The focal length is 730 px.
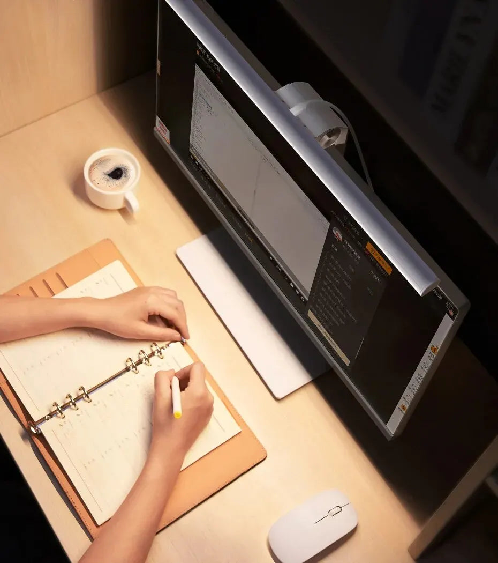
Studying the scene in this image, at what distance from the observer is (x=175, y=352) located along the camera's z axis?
1065 millimetres

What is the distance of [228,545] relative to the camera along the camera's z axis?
0.97 meters

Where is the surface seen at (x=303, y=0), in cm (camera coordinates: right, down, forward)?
(8, -40, 104)

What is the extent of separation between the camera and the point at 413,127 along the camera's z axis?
0.94 m

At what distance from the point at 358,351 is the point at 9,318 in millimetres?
483

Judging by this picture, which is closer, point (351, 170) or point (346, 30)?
point (351, 170)

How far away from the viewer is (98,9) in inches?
44.6

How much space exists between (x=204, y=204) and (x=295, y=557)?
0.57m

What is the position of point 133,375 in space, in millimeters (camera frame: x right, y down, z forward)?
(-164, 134, 1038)

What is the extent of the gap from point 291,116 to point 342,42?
9.7 inches

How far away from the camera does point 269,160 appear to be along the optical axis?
88 cm

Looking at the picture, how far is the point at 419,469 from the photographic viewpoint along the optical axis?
3.39 feet

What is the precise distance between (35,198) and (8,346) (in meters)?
0.27

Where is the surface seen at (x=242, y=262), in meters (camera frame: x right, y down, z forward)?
(-0.01, -0.03, 1.16)

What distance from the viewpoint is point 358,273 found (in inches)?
32.0

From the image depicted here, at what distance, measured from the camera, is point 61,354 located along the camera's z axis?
104 cm

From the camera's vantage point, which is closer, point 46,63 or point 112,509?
point 112,509

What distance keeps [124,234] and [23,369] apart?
0.27 m

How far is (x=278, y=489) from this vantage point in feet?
3.31

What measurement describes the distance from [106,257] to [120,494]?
365mm
